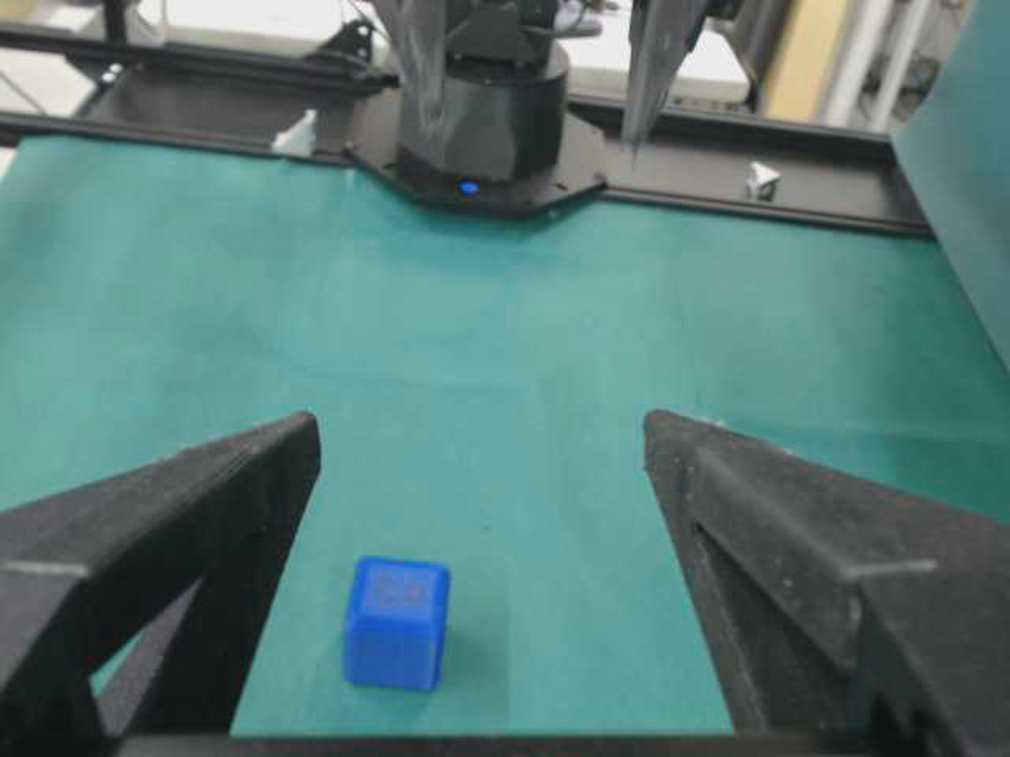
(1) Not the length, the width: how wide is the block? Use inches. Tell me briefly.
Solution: About 1.6 inches.
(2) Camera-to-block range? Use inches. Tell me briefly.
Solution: I'd say 15.9 inches.
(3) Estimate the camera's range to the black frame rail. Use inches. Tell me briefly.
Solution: Depth: 34.2 inches.
